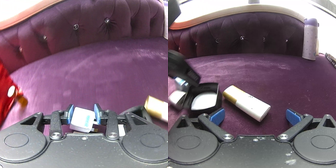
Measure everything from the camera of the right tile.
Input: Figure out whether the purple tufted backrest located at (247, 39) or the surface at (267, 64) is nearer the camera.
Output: It looks like the surface at (267, 64) is nearer.
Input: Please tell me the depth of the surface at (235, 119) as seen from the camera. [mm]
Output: Looks like 144 mm.
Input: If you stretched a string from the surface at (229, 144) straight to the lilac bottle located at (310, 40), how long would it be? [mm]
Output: 418 mm or so.
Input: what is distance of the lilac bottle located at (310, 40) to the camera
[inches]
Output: 12.2 in.
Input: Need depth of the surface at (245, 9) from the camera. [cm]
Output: 29.7 cm, roughly.
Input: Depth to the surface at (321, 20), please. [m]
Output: 0.416 m or so.
